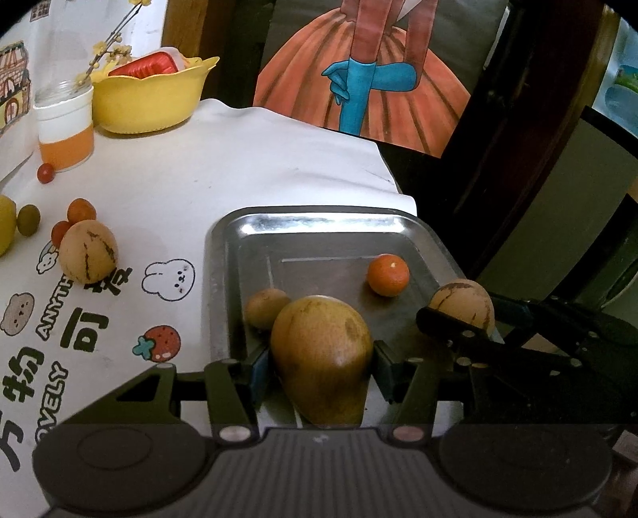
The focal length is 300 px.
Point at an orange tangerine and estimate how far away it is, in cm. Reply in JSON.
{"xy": [388, 274], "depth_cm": 21.4}
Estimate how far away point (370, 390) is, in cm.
17.0
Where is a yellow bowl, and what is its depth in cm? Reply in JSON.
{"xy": [151, 99], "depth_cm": 28.0}
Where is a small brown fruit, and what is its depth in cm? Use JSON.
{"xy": [264, 307], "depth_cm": 17.4}
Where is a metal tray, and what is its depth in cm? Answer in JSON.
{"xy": [319, 221], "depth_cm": 26.4}
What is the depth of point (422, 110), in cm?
72.6
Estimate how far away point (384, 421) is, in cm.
15.8
